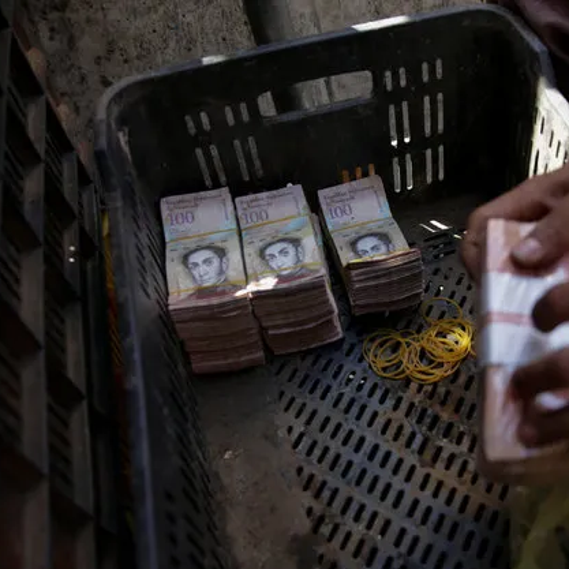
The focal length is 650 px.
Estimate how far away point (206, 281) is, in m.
0.868
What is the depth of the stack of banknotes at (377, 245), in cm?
91.3
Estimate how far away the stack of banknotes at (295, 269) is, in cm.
87.6
